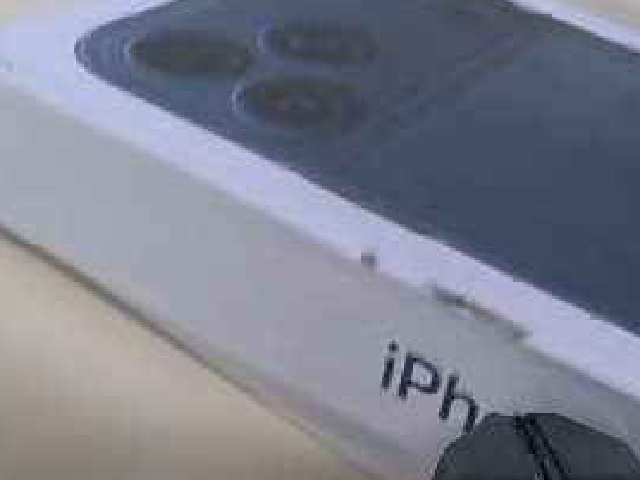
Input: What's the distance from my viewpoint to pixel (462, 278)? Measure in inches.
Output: approximately 3.9 inches
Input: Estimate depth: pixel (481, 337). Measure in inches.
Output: approximately 3.8 inches
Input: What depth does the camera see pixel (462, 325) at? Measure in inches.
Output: approximately 3.8 inches
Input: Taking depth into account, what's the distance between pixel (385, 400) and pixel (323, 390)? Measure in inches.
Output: approximately 0.4 inches
